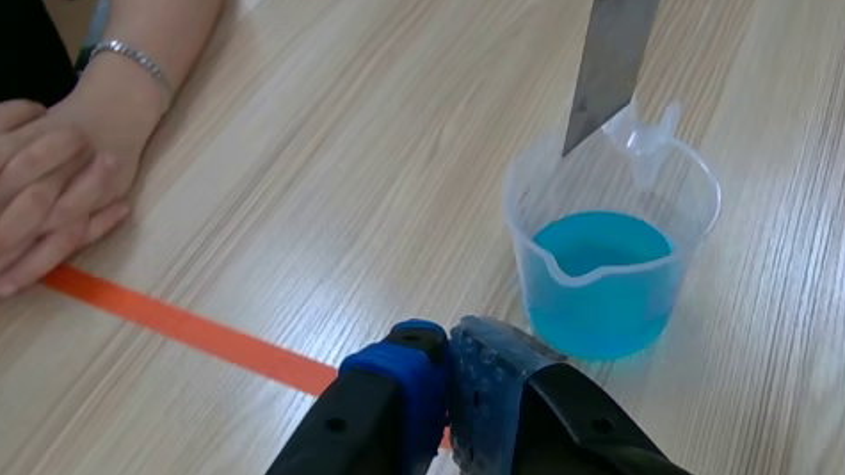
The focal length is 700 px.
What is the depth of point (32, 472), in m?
0.373
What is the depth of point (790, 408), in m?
0.327
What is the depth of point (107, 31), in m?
0.531
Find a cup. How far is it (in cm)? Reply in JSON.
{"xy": [611, 217], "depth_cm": 37.2}
